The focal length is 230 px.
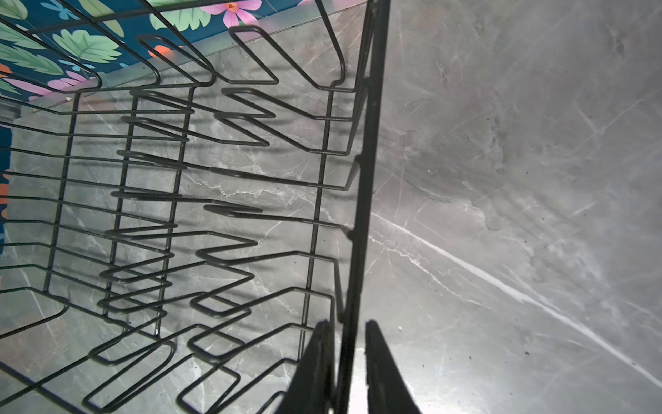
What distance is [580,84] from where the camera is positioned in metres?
0.156

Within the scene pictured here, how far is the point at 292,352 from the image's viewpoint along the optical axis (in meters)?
0.197

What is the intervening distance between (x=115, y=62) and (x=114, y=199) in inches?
6.10

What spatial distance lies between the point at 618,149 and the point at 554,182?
0.040m

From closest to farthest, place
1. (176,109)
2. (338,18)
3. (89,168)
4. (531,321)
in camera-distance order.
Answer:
1. (531,321)
2. (338,18)
3. (176,109)
4. (89,168)

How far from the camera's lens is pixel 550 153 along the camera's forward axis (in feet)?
0.519

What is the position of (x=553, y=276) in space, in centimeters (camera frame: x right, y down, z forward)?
(13.6, 4.8, 15.3)

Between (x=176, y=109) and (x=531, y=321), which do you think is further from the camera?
(x=176, y=109)

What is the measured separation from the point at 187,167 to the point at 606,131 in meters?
0.347

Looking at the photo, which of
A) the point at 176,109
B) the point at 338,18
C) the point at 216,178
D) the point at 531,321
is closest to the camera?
the point at 531,321

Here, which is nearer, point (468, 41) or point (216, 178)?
point (468, 41)

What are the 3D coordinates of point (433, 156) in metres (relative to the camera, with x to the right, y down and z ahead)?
(0.067, -0.031, 0.179)

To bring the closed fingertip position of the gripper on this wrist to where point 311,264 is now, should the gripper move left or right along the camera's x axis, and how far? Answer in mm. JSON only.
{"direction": "left", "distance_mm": 28}

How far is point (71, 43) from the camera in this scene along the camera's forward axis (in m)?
0.256

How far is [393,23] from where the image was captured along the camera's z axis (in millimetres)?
195

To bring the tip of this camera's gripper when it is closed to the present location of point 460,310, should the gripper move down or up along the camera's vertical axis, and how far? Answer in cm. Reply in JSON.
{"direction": "down", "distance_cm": 2.4}

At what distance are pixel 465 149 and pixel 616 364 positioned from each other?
15.4 centimetres

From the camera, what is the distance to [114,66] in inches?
11.23

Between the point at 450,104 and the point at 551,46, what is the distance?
74 mm

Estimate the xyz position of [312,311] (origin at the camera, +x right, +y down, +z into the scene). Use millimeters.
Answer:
(-28, 88, 195)

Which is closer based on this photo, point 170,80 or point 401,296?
point 401,296

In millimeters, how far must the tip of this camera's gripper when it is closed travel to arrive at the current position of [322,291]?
104

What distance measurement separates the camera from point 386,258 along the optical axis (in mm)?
183

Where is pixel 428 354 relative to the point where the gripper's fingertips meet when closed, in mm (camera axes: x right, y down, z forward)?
(61, 55, 75)

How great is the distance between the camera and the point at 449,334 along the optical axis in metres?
0.167

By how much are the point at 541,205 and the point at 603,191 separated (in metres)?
0.035

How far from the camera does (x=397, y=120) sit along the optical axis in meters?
0.188
